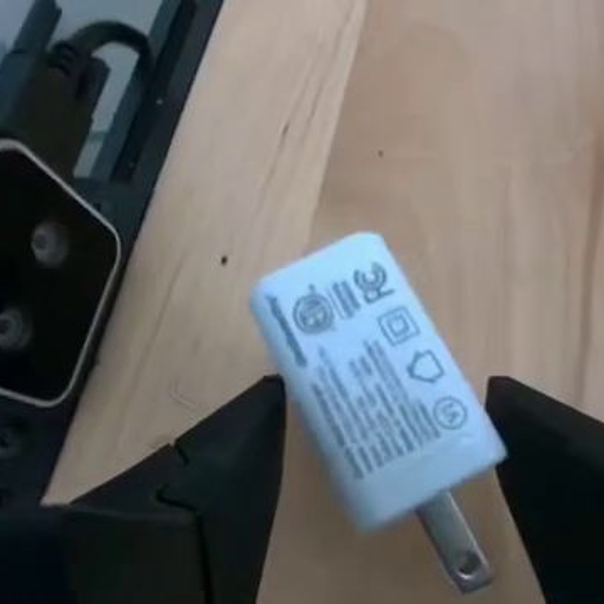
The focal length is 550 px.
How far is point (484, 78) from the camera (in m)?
0.15
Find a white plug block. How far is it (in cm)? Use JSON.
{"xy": [380, 378], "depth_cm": 8.6}
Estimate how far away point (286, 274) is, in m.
0.09
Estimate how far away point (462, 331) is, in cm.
12.6
